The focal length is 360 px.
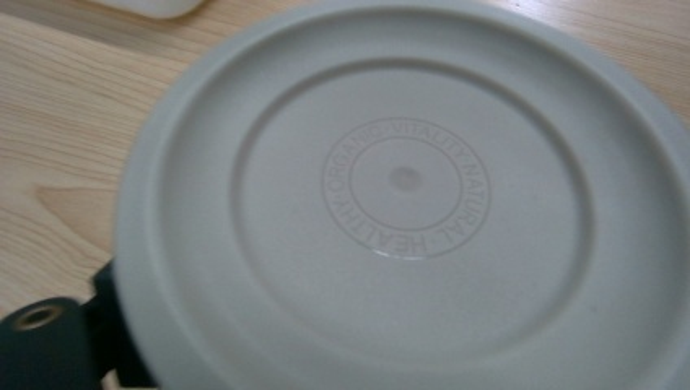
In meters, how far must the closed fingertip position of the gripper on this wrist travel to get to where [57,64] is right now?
0.20

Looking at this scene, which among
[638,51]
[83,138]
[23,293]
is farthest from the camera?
[638,51]

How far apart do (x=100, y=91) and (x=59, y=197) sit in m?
0.06

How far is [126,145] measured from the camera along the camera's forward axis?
16.2 cm

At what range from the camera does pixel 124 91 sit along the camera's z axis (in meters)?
0.18

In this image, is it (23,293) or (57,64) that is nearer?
(23,293)

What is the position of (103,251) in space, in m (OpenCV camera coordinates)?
(-0.093, 0.022, 0.135)

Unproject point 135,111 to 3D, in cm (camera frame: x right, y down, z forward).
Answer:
(-10.3, -4.1, 17.3)

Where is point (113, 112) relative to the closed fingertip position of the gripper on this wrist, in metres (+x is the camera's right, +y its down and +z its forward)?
(-0.123, -0.047, 0.060)

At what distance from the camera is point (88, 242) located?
5.39 inches

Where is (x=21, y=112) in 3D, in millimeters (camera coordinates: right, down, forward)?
(-160, -41, 174)

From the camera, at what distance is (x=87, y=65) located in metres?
0.19

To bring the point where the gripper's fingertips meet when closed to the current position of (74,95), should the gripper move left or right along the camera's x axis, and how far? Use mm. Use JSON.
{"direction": "left", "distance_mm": 148}

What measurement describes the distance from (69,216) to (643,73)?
27.8 cm

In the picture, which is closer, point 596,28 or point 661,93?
point 661,93

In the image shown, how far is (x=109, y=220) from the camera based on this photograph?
0.14m

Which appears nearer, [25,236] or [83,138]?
[25,236]

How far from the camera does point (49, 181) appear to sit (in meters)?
0.15

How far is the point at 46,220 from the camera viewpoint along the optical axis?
0.14 m

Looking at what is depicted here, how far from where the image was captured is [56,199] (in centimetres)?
14.8

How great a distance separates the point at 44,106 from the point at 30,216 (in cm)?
6.6

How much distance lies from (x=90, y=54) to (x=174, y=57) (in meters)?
0.05

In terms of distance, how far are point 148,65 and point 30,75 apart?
63 mm

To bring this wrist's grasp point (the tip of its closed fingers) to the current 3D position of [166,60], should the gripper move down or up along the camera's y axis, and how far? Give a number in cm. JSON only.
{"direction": "up", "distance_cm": 8.0}

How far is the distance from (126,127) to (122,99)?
0.02 m

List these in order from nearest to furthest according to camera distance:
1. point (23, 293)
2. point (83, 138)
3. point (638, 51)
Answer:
point (23, 293) → point (83, 138) → point (638, 51)

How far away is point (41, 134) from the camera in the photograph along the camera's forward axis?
167 mm
